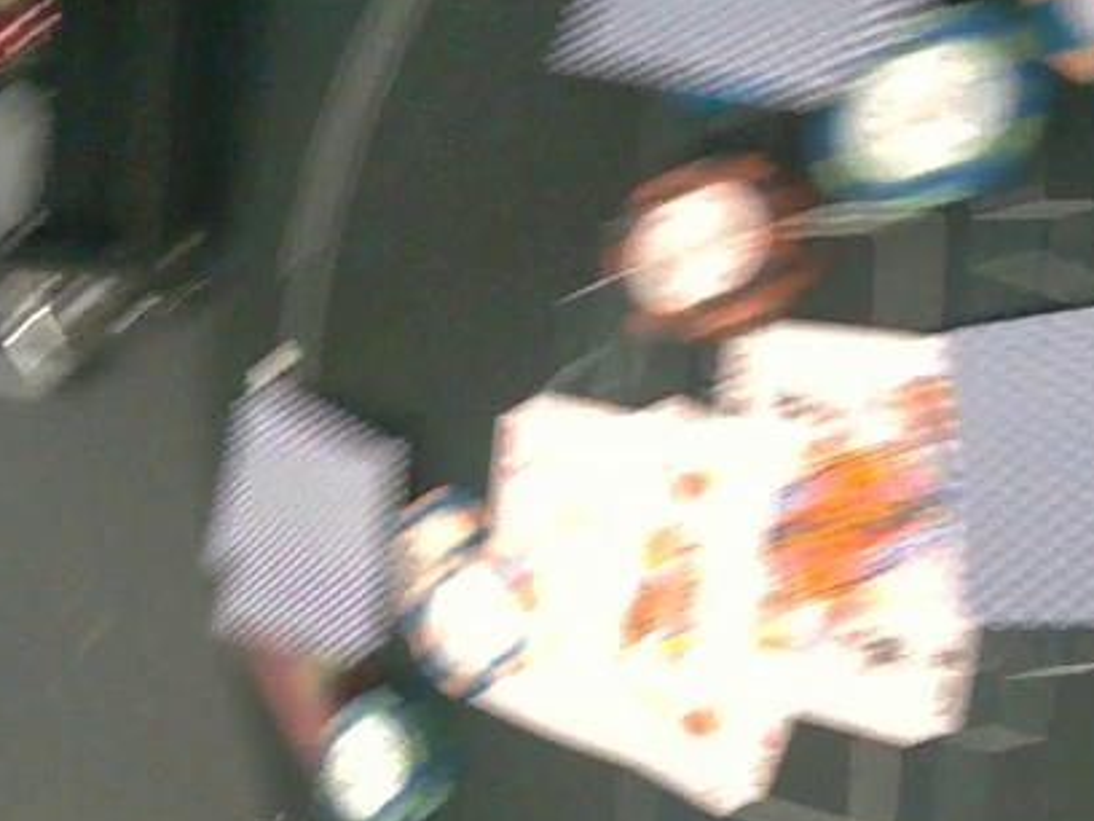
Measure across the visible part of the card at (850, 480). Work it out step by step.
Real size ≈ 9.5 cm
Endpoints: (822, 324), (897, 741)
Apparent size = sqrt((897 - 822)^2 + (741 - 324)^2) = 424 px
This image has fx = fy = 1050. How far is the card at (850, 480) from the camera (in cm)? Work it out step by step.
Distance from the camera = focal length * real size / apparent size = 1050 * 9.5 / 424 = 23.5 cm
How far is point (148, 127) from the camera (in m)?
0.345
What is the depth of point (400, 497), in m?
0.321
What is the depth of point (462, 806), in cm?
31.3
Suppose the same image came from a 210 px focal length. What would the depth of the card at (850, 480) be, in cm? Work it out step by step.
Distance from the camera = focal length * real size / apparent size = 210 * 9.5 / 424 = 4.7 cm
